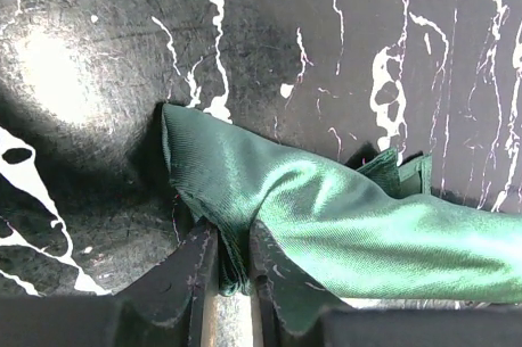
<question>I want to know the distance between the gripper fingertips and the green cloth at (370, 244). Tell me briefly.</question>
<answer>Looks like 67 millimeters.</answer>
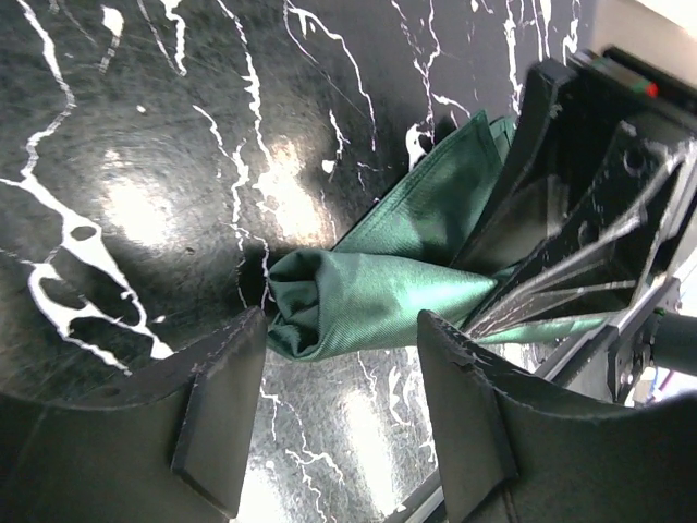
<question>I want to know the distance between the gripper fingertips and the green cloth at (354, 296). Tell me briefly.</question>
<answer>Looks like 20 millimeters.</answer>
